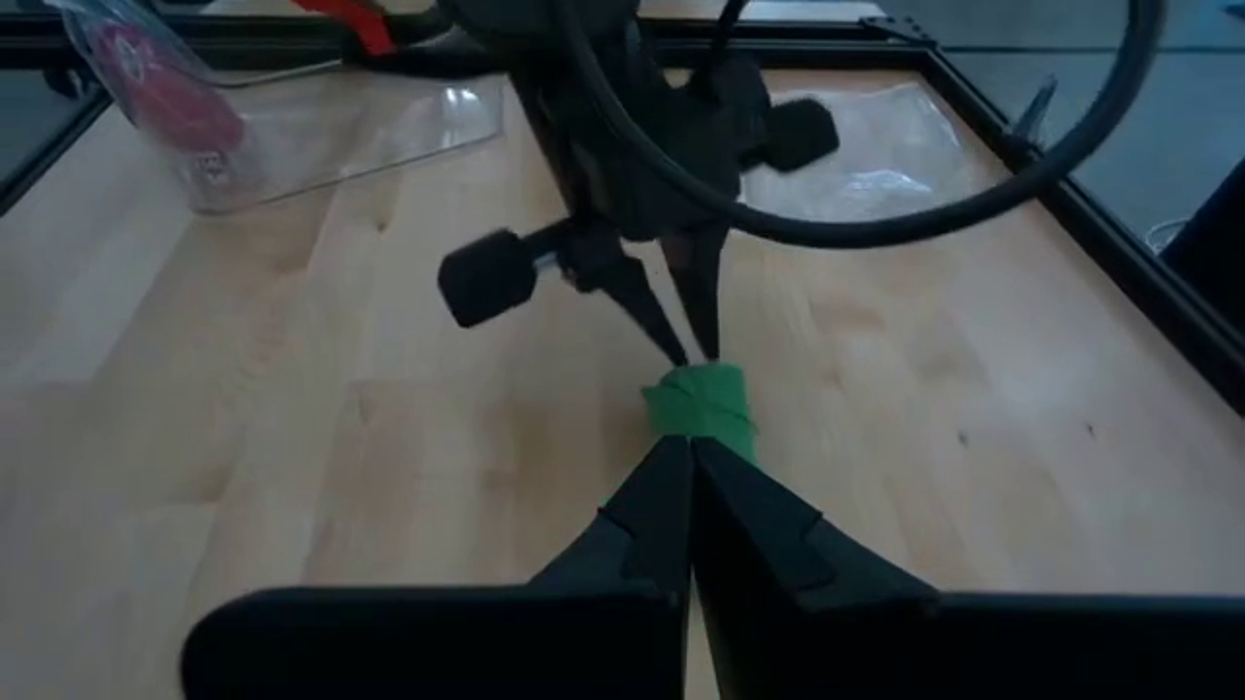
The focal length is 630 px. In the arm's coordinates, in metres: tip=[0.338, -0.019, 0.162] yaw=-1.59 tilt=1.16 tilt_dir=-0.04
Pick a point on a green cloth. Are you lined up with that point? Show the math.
Green cloth: pixel (697, 399)
Spot straight below the gripper: below the image
Gap right in the image ≈ 0.025 m
Gap up in the image ≈ 0.116 m
Image right, in the arm's axes = (cos(yaw), sin(yaw)) = (cos(-1.59), sin(-1.59)) = (-0.019, -1.000)
Image up, in the arm's axes = (-sin(yaw), cos(yaw)) = (1.000, -0.019)
Move = gap right * image right + gap up * image up = 0.025 * (-0.019, -1.000) + 0.116 * (1.000, -0.019) = (0.116, -0.027) m
Target = tip + move = (0.338, -0.019) + (0.116, -0.027) = (0.454, -0.046) m
Length of the move = sqrt(0.116^2 + (-0.027)^2) = 0.119 m
Lined up (within 0.02 m)? 0.119 >= 0.02, so no
